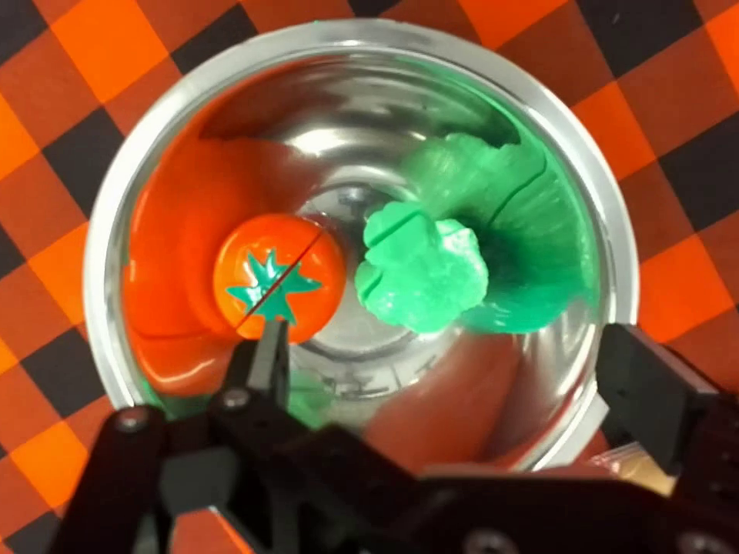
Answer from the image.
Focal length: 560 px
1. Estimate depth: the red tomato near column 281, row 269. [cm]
23.2 centimetres
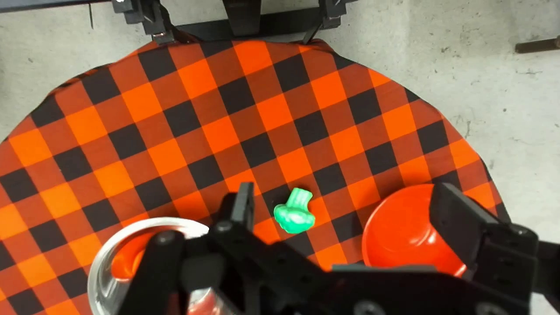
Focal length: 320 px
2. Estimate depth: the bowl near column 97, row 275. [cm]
41.3 centimetres
